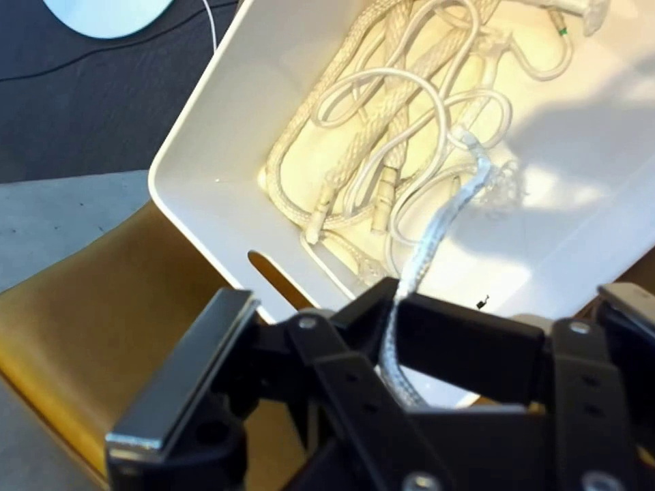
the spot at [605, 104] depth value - 407 millimeters.
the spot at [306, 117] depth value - 500 millimeters.
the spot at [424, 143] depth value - 457 millimeters.
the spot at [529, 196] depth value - 437 millimeters.
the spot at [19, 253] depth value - 617 millimeters.
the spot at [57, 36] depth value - 1419 millimeters.
